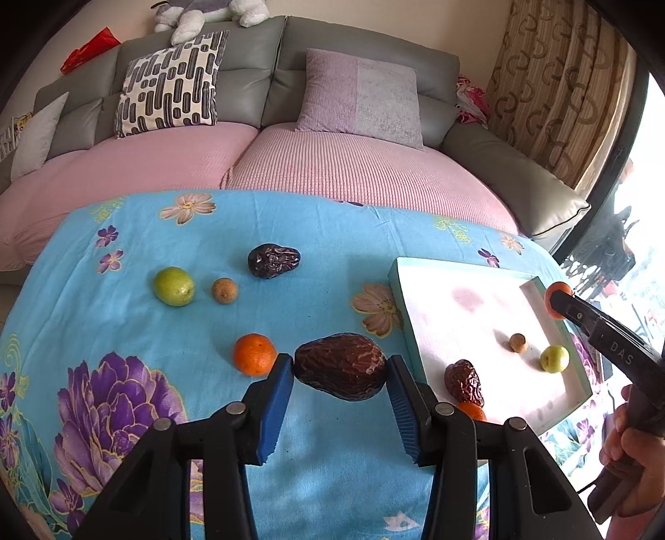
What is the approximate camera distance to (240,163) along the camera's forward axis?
48.8 centimetres

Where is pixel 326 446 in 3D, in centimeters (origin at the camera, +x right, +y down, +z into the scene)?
(-0.8, 11.8, 17.1)

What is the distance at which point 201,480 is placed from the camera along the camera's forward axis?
13.1 centimetres

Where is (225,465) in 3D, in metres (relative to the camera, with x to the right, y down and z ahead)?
(-0.029, 0.045, 0.051)

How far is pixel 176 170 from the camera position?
0.401 meters

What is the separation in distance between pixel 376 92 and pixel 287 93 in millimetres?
315

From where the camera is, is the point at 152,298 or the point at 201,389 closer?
the point at 201,389

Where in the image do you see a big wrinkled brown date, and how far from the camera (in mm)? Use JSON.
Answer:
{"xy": [341, 366], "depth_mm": 110}

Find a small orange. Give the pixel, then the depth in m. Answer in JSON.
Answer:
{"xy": [254, 354], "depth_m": 0.184}

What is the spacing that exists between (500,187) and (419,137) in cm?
30.1

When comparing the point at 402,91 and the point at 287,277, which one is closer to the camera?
the point at 287,277

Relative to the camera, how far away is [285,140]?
551 millimetres

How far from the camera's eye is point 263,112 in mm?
726

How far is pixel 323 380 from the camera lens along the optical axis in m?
0.111

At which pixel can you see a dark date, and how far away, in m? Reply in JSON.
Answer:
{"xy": [274, 260], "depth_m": 0.251}

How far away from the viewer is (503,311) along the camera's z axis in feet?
1.002

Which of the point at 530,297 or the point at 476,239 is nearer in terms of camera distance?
the point at 530,297

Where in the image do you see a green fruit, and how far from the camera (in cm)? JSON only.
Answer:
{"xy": [173, 285], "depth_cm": 20.7}

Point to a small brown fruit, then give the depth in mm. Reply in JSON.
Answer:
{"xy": [225, 290], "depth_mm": 227}

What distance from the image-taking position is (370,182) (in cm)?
46.5

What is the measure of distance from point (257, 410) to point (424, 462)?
0.184ft

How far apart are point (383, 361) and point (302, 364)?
3.8 cm

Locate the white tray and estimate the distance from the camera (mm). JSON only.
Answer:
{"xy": [490, 316], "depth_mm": 293}
